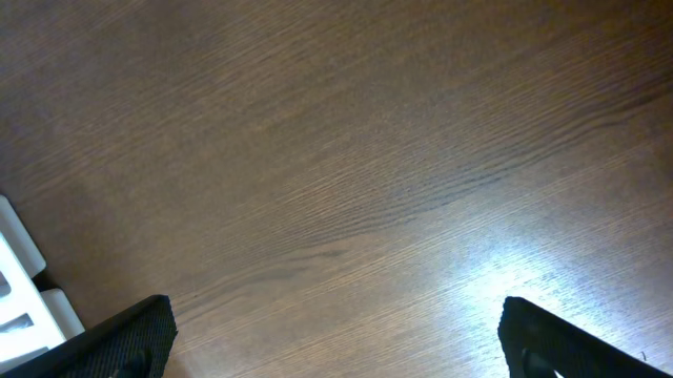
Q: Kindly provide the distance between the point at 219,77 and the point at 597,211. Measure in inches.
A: 14.1in.
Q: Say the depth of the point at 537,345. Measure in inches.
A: 3.0in.
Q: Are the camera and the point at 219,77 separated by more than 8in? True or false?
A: True.
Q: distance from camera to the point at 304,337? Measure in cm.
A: 33.4cm.
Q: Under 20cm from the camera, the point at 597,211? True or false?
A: False.
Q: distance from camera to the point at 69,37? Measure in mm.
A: 300mm.
